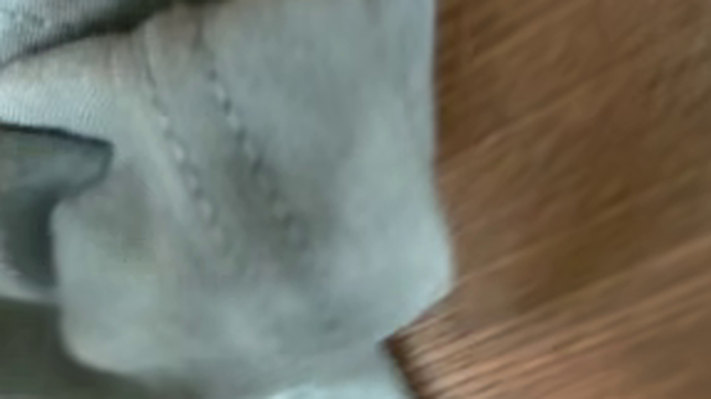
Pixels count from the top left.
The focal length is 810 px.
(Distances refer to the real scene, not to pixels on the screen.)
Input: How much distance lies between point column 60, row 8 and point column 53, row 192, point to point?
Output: Roughly 0.021 m
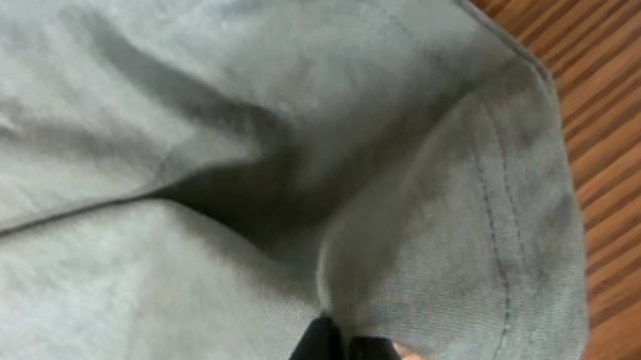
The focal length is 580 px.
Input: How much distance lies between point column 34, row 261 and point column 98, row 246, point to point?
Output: Roughly 0.030 m
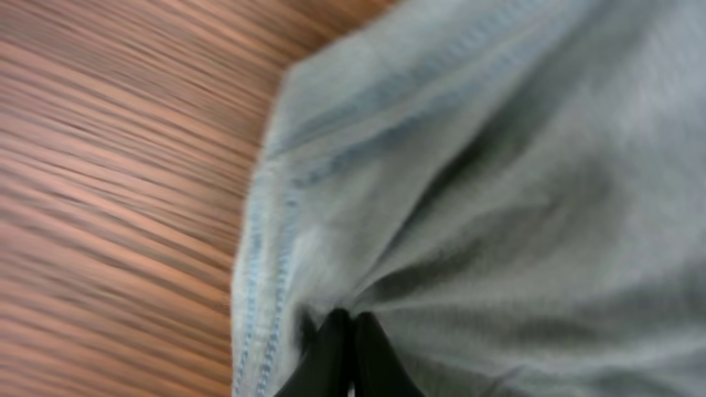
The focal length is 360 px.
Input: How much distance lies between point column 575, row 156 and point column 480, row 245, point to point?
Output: Roughly 0.029 m
